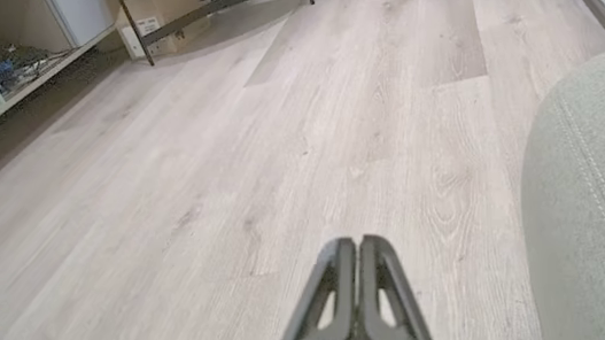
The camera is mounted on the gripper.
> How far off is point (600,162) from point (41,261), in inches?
47.9 in
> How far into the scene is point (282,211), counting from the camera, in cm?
112.1 cm
